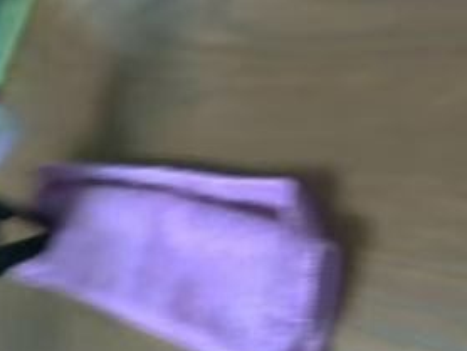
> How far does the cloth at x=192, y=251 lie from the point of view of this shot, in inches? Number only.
13.7
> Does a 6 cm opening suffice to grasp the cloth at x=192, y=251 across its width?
no
